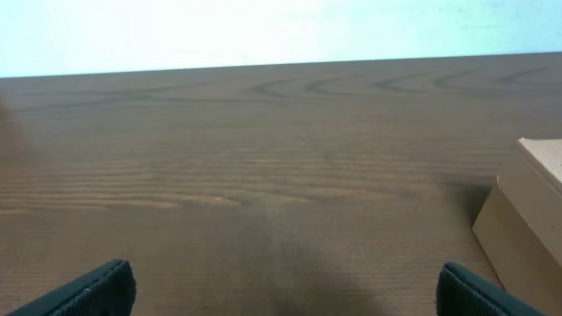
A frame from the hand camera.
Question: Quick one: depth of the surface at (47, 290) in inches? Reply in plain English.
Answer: The surface at (47, 290) sits about 10.2 inches away.

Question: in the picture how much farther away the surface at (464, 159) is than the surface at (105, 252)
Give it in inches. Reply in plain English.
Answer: About 3.1 inches.

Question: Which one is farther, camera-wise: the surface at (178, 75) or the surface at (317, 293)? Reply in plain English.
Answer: The surface at (178, 75), by depth.

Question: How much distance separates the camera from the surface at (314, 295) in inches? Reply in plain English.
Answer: About 9.7 inches from the camera.

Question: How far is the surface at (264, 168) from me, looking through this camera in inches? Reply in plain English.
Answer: Roughly 14.4 inches from the viewpoint.

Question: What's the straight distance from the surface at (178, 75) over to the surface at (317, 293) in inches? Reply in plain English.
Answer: Roughly 18.2 inches.

